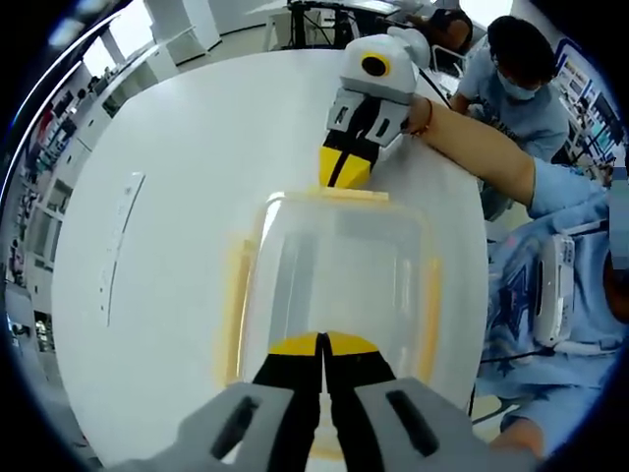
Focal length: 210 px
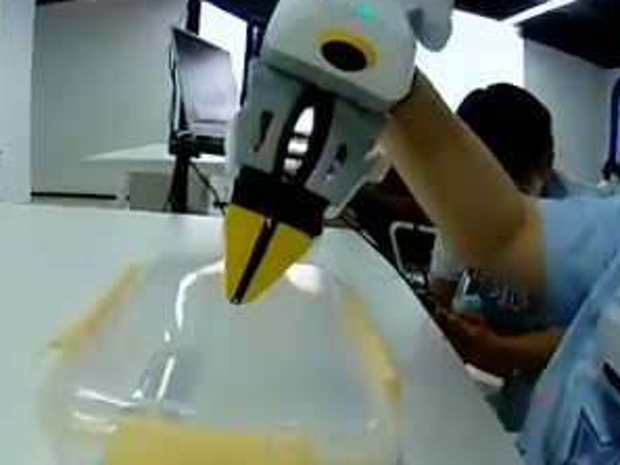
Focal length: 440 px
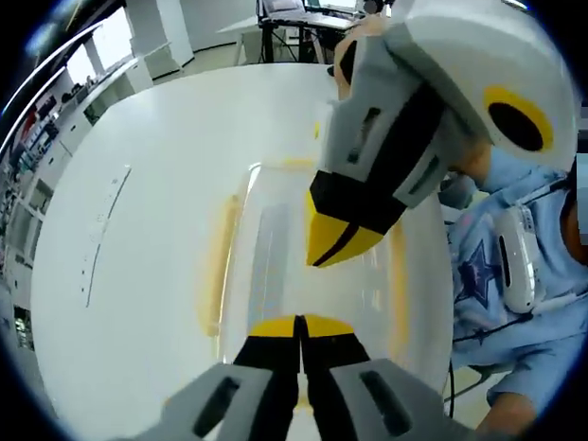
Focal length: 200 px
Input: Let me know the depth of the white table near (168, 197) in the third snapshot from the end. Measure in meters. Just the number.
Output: 0.25
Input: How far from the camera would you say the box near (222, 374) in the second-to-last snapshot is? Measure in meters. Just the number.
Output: 0.30
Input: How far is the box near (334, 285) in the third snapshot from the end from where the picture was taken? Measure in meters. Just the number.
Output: 0.21
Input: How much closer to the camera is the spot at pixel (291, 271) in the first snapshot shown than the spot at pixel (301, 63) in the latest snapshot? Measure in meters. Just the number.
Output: 0.26
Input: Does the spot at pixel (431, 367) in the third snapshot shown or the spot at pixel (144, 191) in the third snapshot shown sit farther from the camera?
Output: spot at pixel (144, 191) in the third snapshot shown
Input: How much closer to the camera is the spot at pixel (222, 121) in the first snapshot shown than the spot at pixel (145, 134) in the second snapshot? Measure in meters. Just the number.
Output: 4.05
